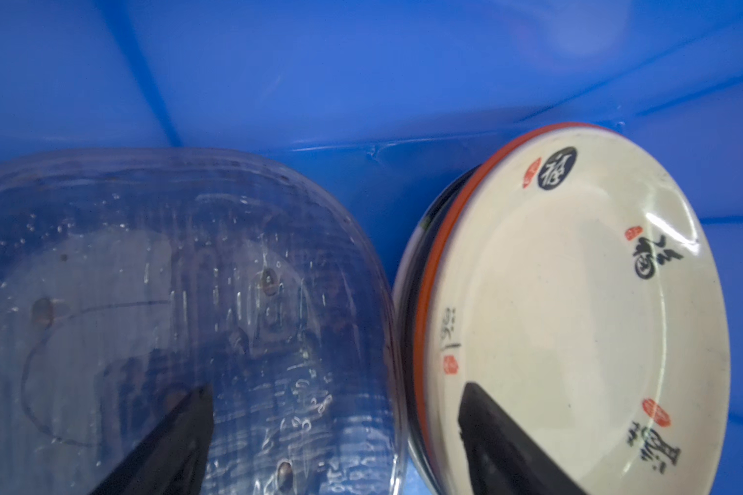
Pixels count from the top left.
For someone standing in front of the camera and facing it, is the cream plate @ column 577, row 315 to their right or left?
A: right
B: left

B

Which side of the cream plate @ column 577, row 315 would you tap to send it away from the middle of the picture, left or right?
A: left
B: right

A

